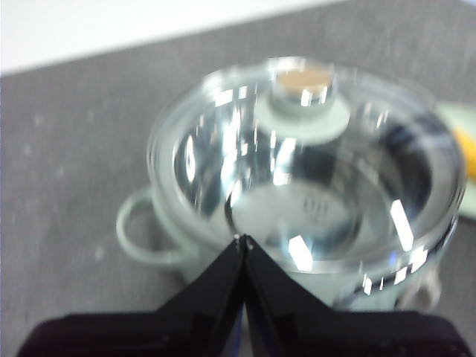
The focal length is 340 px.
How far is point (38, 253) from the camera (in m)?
0.37
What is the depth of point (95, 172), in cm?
44.7
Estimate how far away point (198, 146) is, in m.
0.32
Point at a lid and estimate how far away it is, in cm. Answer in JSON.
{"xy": [227, 156], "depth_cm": 36.4}
